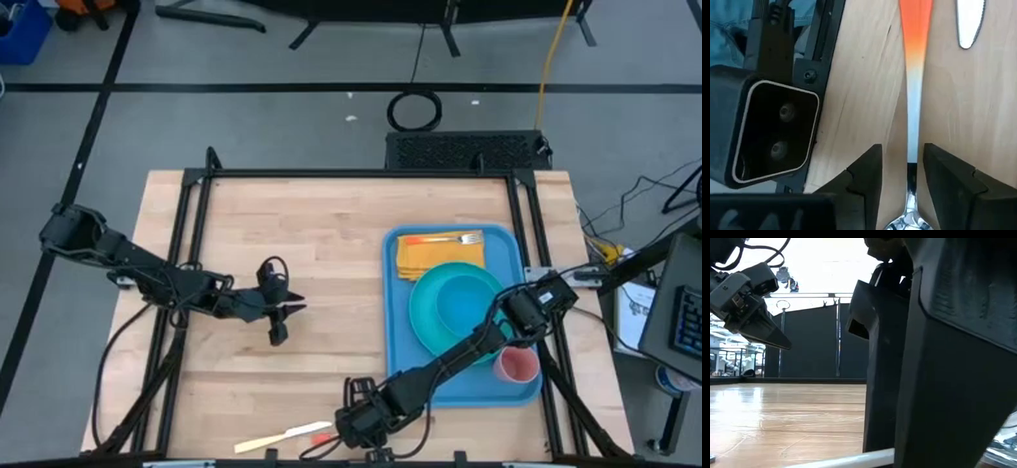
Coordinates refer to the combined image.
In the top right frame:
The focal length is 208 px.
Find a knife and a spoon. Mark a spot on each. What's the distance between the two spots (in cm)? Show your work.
Knife: at (970, 23), depth ≈ 10.3 cm
Spoon: at (914, 96), depth ≈ 10.6 cm
Gap across the image ≈ 4.6 cm
Depth gap = 10.6 - 10.3 = 0.3 cm
Distance = sqrt(gap across the image^2 + depth gap^2) = sqrt(4.6^2 + 0.3^2) = 4.6 cm
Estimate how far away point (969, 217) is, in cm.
6.2
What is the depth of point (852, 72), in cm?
11.9
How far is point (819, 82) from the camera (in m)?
0.122
